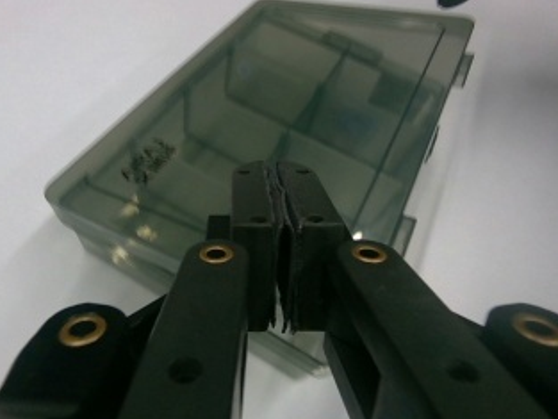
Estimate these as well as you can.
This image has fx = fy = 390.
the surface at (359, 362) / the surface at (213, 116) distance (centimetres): 17
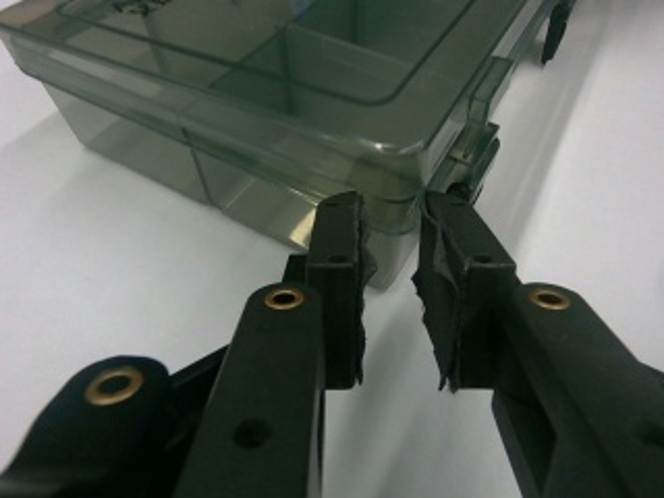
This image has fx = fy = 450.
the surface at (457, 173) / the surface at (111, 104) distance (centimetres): 10
